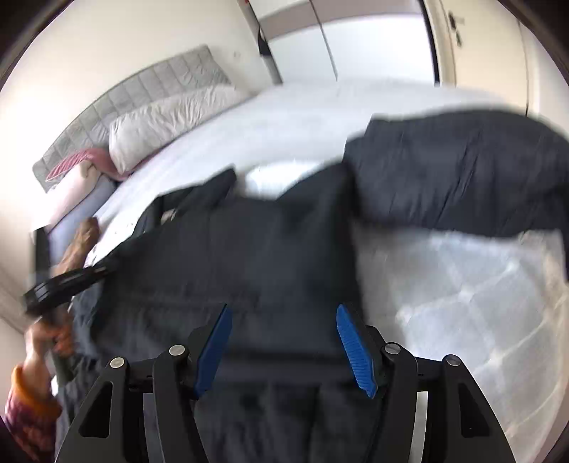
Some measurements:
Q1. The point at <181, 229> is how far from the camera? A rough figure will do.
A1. 25 centimeters

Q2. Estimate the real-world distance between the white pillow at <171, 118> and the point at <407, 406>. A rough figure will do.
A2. 133 centimeters

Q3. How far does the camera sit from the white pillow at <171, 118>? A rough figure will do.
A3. 92 centimeters

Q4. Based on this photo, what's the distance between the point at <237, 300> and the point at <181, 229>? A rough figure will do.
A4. 13 centimeters

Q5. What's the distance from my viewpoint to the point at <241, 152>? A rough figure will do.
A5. 51 centimeters

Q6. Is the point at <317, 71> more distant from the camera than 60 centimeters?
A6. yes

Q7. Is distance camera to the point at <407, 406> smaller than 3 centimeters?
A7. no

